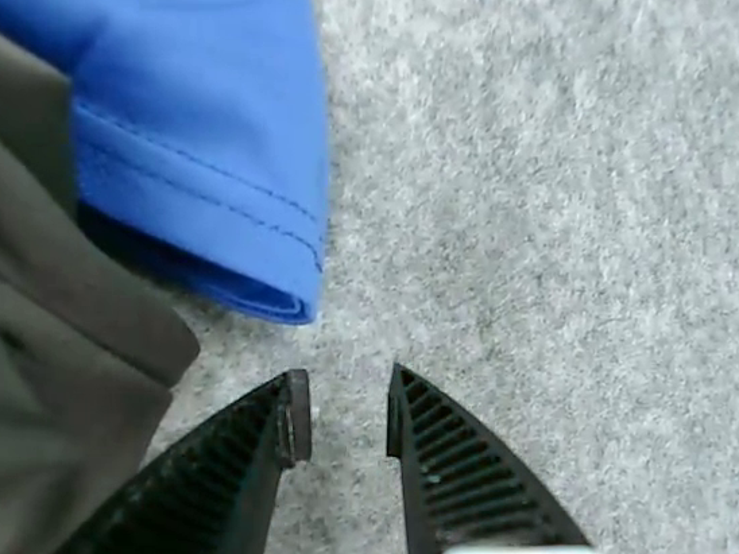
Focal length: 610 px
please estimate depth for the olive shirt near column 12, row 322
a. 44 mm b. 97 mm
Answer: b.
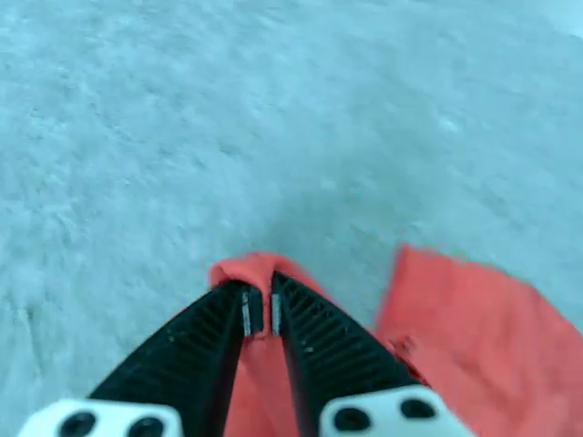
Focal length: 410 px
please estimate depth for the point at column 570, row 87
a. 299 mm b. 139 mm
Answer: a.
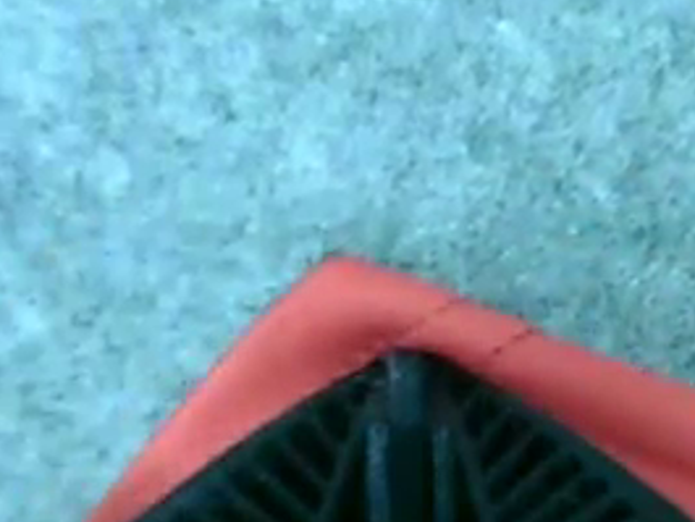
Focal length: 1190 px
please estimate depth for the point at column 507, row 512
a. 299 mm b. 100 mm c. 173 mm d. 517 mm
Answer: b.
